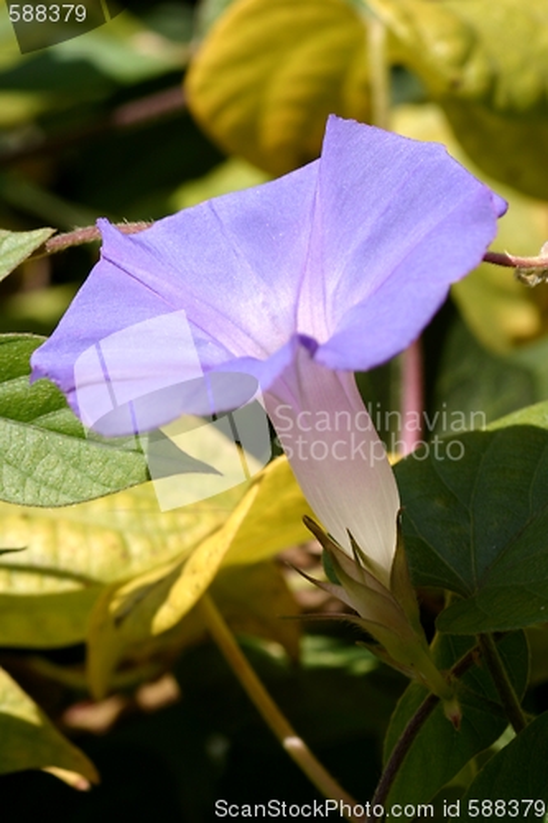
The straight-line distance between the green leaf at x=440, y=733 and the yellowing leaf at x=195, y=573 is 45 millimeters.
